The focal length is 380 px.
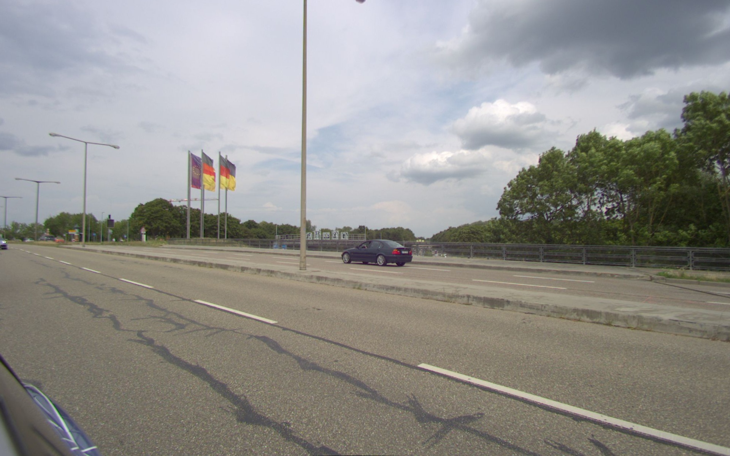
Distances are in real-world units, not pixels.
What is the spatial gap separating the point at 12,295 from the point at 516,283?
14337 millimetres

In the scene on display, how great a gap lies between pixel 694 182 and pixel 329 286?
2275cm

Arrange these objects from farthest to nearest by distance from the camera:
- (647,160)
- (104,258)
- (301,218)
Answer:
(104,258), (647,160), (301,218)

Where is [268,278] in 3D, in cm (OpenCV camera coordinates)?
(-295, 165, 1237)

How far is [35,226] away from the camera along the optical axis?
200 ft

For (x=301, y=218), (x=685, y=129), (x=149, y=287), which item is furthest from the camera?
(x=685, y=129)

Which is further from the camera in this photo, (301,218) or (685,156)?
(685,156)

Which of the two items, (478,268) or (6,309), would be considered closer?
(6,309)

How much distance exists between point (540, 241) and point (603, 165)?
596cm

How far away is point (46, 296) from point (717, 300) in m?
16.4

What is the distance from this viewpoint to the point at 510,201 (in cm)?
2534

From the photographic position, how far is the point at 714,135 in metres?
17.0

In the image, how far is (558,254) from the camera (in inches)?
861

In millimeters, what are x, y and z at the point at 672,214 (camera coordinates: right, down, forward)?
(17445, -662, 21152)

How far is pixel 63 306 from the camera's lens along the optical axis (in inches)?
319

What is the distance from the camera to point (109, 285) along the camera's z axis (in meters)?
11.4

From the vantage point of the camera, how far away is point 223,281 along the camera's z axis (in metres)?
11.9

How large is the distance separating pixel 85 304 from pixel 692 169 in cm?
2746

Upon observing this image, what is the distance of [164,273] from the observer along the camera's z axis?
47.7 ft

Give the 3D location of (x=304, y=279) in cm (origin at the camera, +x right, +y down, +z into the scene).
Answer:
(-163, 153, 1131)

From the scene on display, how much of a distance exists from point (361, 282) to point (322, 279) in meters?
1.50

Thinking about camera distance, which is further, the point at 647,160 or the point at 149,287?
the point at 647,160

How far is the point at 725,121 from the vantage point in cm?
1747
